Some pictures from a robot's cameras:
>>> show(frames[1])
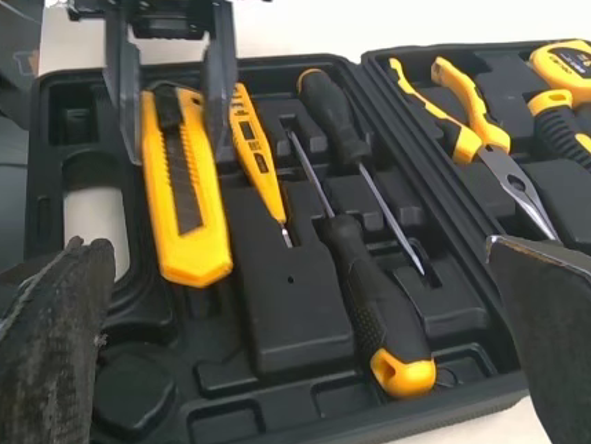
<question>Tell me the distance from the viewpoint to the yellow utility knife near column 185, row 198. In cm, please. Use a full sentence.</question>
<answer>From the viewpoint of this photo, the yellow utility knife near column 185, row 198 is 21.0 cm away.</answer>
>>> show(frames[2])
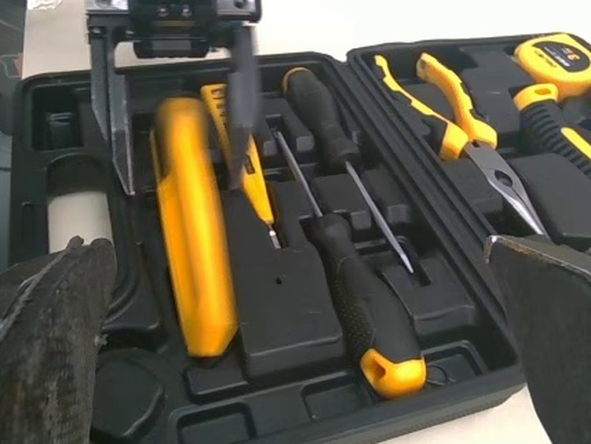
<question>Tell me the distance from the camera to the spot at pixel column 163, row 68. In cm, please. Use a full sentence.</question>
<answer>The spot at pixel column 163, row 68 lies at roughly 30.7 cm from the camera.</answer>
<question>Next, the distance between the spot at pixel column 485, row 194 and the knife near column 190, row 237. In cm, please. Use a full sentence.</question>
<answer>The spot at pixel column 485, row 194 and the knife near column 190, row 237 sit about 14.7 cm from each other.</answer>
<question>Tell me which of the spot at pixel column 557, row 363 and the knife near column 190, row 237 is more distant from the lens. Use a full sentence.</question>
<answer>Of the pair the spot at pixel column 557, row 363 and the knife near column 190, row 237, the one farther out is the knife near column 190, row 237.</answer>
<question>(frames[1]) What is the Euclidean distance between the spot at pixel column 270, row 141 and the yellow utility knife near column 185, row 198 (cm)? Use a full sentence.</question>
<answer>The 3D distance between the spot at pixel column 270, row 141 and the yellow utility knife near column 185, row 198 comes to 8.6 cm.</answer>
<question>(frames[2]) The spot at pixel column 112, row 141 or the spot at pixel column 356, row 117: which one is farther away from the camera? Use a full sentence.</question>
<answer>Measured from the camera, the farther of the spot at pixel column 112, row 141 and the spot at pixel column 356, row 117 is the spot at pixel column 356, row 117.</answer>
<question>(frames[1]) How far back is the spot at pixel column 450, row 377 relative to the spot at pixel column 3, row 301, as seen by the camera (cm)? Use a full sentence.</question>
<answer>The depth gap between the spot at pixel column 3, row 301 and the farther spot at pixel column 450, row 377 is 14.4 cm.</answer>
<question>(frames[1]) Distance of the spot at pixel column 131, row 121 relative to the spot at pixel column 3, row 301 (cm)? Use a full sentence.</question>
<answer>From the spot at pixel column 3, row 301 to the spot at pixel column 131, row 121 it is 16.7 cm.</answer>
